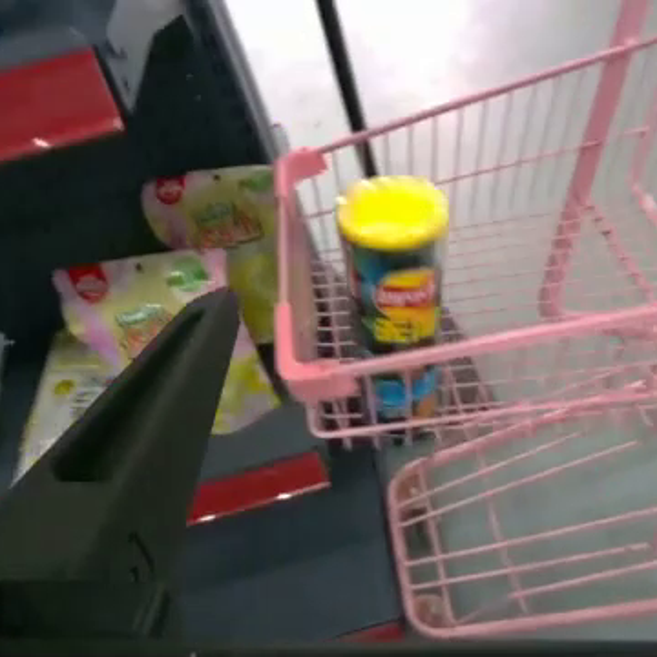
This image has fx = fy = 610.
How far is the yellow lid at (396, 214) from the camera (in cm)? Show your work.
Real size ≈ 6.8 cm
Endpoints: (338, 214), (448, 214)
Apparent size = 448 − 338 = 110 px
Depth = focal length × real size ÷ apparent size = 610 × 6.8 ÷ 110 = 37.7 cm
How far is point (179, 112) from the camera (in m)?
0.66
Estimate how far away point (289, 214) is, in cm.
56.5
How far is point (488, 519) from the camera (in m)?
1.04
